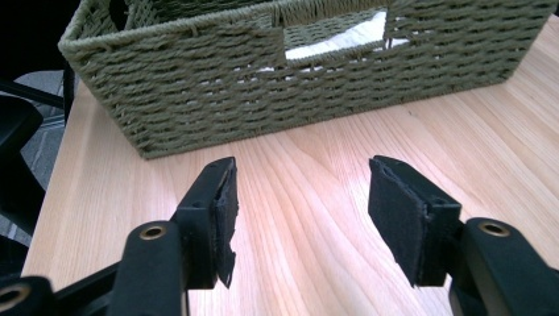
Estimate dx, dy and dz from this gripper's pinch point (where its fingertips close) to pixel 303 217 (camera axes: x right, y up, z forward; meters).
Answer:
(0.011, -0.038, 0.112)

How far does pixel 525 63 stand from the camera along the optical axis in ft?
1.002

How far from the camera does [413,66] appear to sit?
0.253 m

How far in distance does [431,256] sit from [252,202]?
0.174 meters

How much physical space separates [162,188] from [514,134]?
0.316m

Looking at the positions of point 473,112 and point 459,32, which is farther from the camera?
point 473,112

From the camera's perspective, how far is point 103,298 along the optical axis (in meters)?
0.063

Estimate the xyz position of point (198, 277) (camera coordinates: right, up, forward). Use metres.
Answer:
(-0.021, -0.031, 0.074)

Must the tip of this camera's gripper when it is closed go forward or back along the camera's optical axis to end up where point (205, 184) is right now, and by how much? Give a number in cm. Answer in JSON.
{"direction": "back", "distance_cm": 2.9}

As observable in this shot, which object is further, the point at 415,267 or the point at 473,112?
the point at 473,112

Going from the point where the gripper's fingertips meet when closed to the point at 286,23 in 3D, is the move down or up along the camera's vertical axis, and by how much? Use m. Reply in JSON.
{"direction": "up", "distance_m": 0.105}

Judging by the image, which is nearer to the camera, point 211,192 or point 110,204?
point 211,192

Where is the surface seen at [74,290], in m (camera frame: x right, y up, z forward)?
(-0.044, -0.028, 0.061)

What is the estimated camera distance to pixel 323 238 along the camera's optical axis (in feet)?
0.697

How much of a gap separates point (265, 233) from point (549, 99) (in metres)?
0.298

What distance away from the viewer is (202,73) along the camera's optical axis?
0.718 feet

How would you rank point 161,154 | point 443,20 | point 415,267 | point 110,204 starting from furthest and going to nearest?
point 161,154
point 110,204
point 443,20
point 415,267

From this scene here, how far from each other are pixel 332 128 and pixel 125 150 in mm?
205

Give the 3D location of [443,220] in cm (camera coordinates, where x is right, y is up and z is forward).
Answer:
(4.1, -1.5, 7.0)

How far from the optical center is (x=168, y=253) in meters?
0.060

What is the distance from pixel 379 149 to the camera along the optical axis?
25.7 centimetres

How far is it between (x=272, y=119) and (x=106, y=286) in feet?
0.706

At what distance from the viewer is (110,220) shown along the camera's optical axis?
0.238 m

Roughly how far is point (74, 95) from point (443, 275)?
411mm

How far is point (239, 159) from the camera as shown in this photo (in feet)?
0.863

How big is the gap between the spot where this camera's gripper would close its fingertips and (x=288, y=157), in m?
0.148

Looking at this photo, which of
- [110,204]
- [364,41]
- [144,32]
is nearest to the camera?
[144,32]
